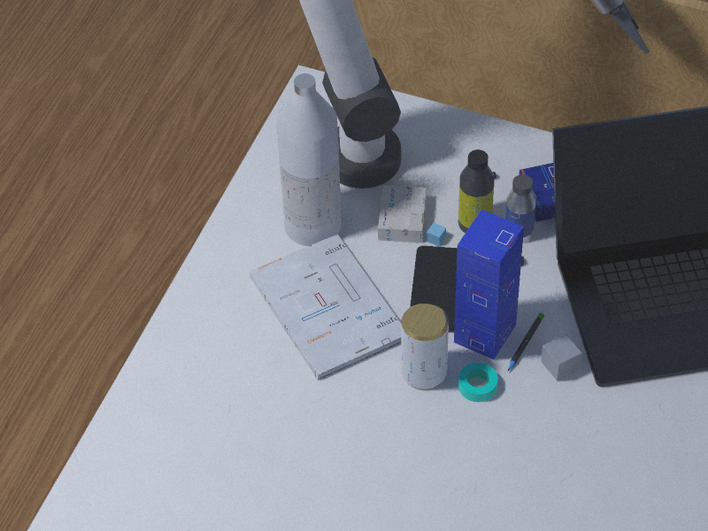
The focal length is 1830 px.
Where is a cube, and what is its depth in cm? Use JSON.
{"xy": [561, 357], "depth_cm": 259.8}
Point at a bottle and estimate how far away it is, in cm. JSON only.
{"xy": [309, 165], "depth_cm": 264.7}
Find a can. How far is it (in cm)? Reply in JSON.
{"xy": [424, 345], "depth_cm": 253.2}
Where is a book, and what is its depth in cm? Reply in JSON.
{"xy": [327, 306], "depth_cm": 269.8}
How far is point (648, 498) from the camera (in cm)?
249.4
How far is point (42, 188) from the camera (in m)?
4.13
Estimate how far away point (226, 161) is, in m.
4.17
